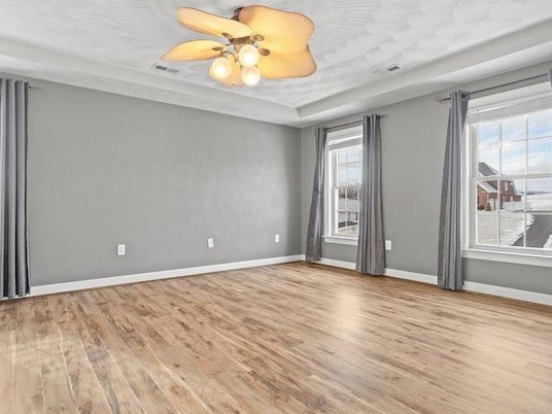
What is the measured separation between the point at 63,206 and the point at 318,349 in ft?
11.0

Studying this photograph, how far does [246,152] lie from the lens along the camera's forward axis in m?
5.66

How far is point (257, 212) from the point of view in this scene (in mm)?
5807

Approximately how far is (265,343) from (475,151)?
3452 millimetres

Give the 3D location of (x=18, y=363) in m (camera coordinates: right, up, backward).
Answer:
(-1.65, -1.00, -2.13)

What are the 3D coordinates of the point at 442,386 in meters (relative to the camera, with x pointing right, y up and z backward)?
(0.92, -0.99, -1.94)

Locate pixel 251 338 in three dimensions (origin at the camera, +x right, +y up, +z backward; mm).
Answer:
(-187, -999, -2608)

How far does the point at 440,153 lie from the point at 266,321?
3.10 m

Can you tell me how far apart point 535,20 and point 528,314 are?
2.62 metres

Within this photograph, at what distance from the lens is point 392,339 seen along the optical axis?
2.62 m

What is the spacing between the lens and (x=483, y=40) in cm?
350

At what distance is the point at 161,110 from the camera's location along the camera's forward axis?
4.74 m

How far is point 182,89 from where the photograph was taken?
442cm

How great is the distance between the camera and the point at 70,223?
13.1 feet

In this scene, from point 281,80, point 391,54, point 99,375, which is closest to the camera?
point 99,375

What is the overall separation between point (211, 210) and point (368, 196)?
2.35 meters

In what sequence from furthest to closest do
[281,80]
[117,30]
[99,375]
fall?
[281,80] → [117,30] → [99,375]

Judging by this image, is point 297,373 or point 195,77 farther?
point 195,77

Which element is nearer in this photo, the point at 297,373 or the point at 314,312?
the point at 297,373

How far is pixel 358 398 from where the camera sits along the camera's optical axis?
1813 millimetres

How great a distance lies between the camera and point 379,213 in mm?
5010

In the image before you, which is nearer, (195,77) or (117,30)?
(117,30)

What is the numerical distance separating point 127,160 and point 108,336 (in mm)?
2523
